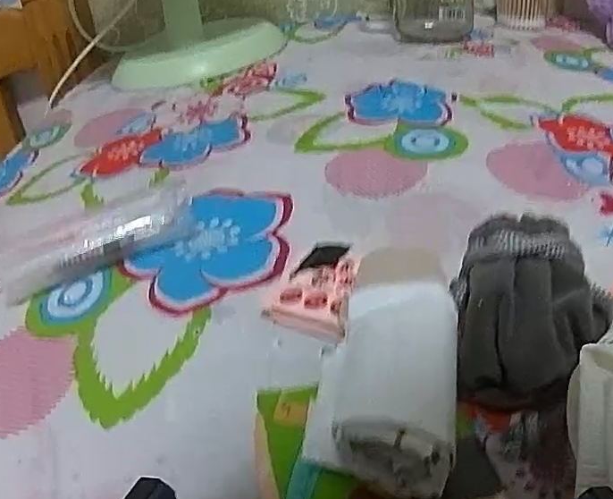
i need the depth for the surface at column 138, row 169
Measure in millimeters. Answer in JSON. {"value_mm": 334}
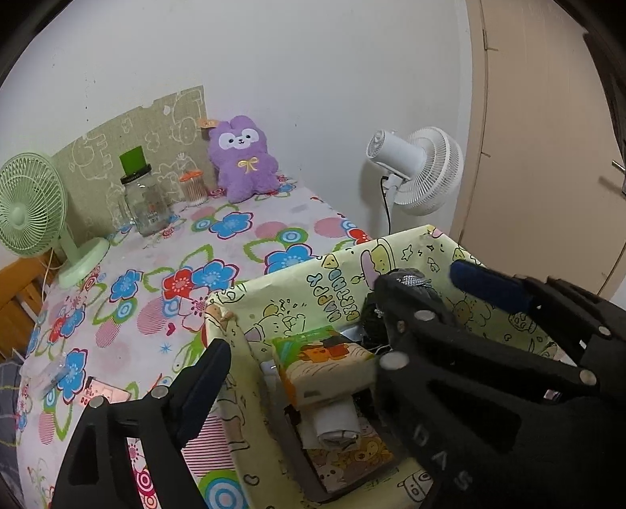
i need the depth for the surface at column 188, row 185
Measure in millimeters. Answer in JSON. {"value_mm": 492}
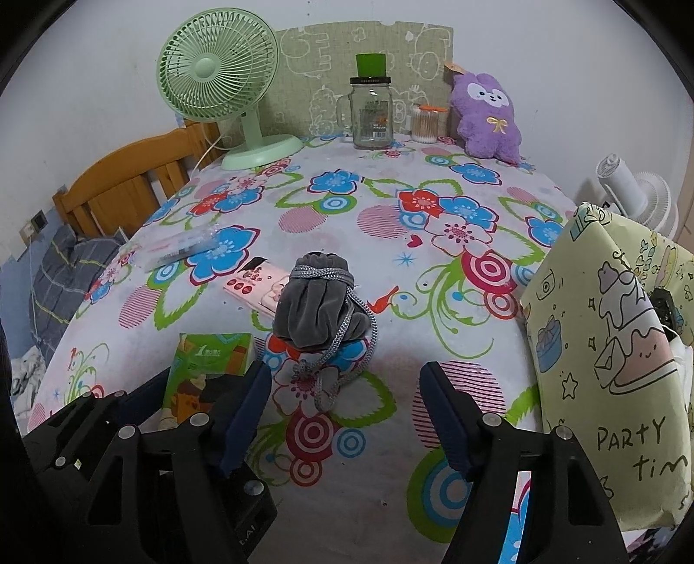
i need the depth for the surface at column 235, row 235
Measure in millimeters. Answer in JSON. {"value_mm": 271}
